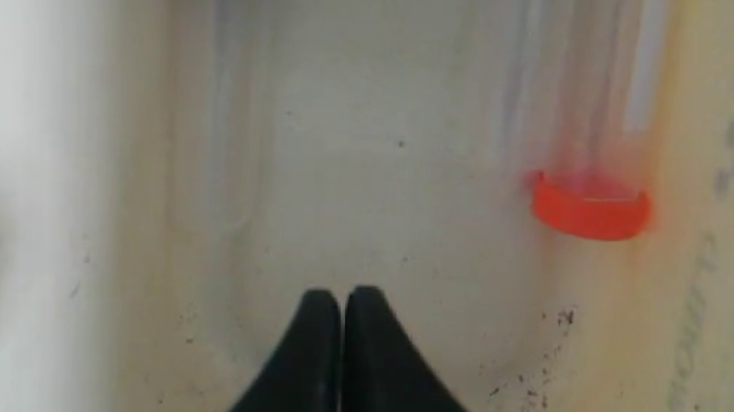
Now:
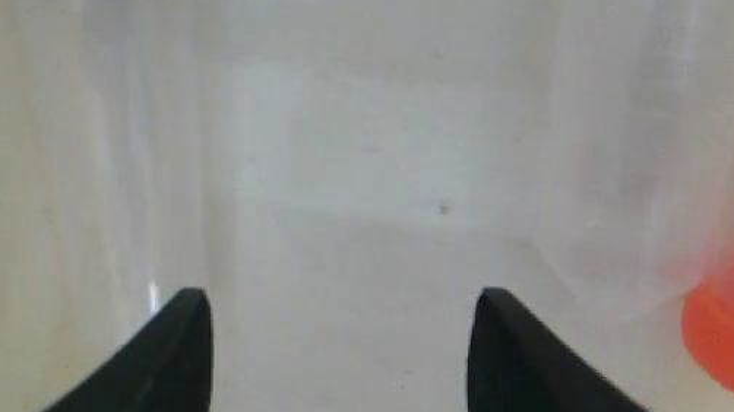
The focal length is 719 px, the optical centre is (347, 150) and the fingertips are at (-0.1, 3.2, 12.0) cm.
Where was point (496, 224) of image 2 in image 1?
[430, 150]
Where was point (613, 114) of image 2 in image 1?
[490, 74]
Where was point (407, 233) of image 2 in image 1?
[379, 159]
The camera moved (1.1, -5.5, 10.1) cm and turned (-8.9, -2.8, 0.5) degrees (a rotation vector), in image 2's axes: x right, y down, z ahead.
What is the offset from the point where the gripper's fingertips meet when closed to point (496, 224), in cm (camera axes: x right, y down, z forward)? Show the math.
Same point in image 1: (430, 150)
Lens distortion: small
Without the rotation = (430, 150) rotated by (8.9, 2.8, -0.5) degrees = (467, 36)
Parallax in y = 36 - 224 = -188 px
Pixels from centre = 36 - 150 = -114 px
Depth = (focal length * move down - pixels from centre * move ahead) / parallax = (719 * (-5.5) - (-114) * 10.1) / (-188) = (-3954.5 - (-1151.4)) / (-188) = -2803.1 / (-188) = 14.9 cm
Right of the camera = (x - centre x) * depth / focal length = (496 - 347) * 14.9 / 719 = 3.1 cm
Down from the camera = (y - centre y) * depth / focal length = (224 - 150) * 14.9 / 719 = 1.5 cm
Offset = (right, down, depth) - fingertips = (3.1, 1.5, 14.9) - (-0.1, 3.2, 12.0) = (3.2, -1.7, 2.9) cm
If I closed now, would that point be between the fingertips? no
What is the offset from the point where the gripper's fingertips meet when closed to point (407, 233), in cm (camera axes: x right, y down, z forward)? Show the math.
Same point in image 1: (379, 159)
Lens distortion: small
Without the rotation = (379, 159) rotated by (8.9, 2.8, -0.5) degrees = (414, 46)
Parallax in y = 46 - 233 = -187 px
Pixels from centre = 46 - 150 = -104 px
Depth = (focal length * move down - pixels from centre * move ahead) / parallax = (719 * (-5.5) - (-104) * 10.1) / (-187) = (-3954.5 - (-1050.4)) / (-187) = -2904.1 / (-187) = 15.5 cm
Right of the camera = (x - centre x) * depth / focal length = (407 - 347) * 15.5 / 719 = 1.3 cm
Down from the camera = (y - centre y) * depth / focal length = (233 - 150) * 15.5 / 719 = 1.8 cm
Offset = (right, down, depth) - fingertips = (1.3, 1.8, 15.5) - (-0.1, 3.2, 12.0) = (1.4, -1.4, 3.5) cm
If I closed now, would that point be between the fingertips? no
